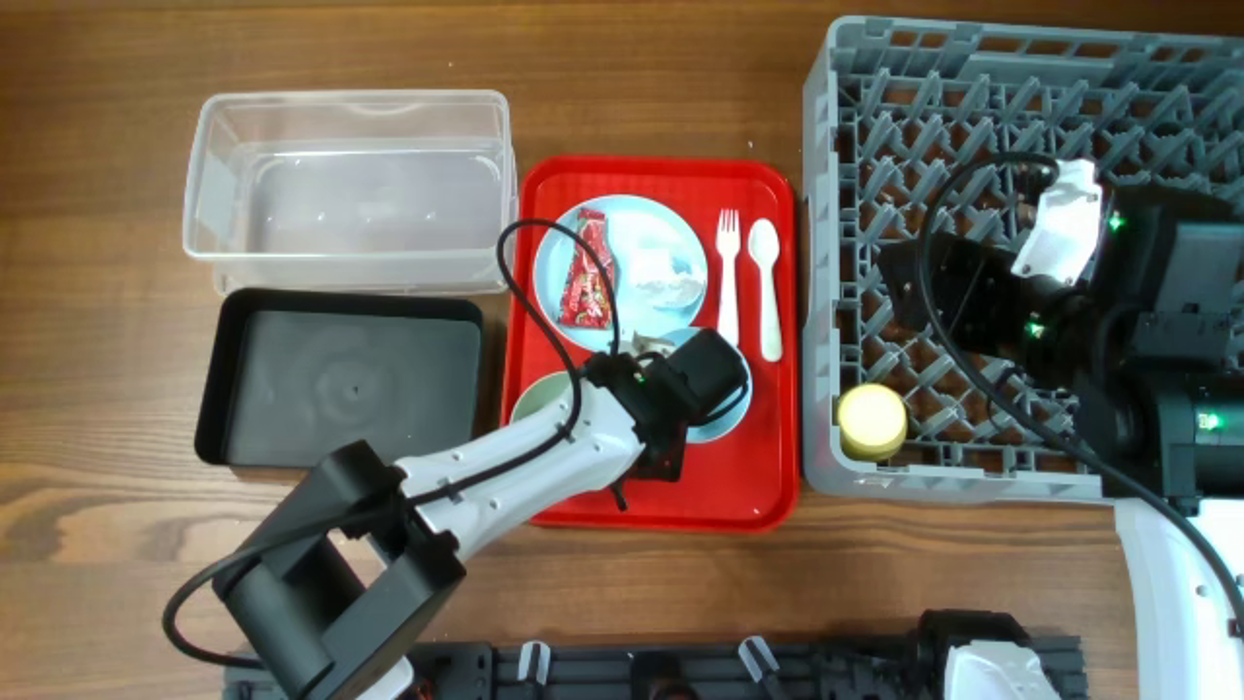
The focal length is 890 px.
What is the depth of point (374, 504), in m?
0.467
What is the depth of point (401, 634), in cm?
42.4
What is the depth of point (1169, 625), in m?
0.418
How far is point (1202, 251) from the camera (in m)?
0.438
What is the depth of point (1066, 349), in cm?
51.3
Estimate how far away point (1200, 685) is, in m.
0.399
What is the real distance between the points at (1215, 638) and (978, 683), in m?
0.257
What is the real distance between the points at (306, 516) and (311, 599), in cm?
4.5
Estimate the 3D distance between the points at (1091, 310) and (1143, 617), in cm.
17.4
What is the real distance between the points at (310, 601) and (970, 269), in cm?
43.0
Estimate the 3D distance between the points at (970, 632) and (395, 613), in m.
0.470
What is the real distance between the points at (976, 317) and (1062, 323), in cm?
5.2
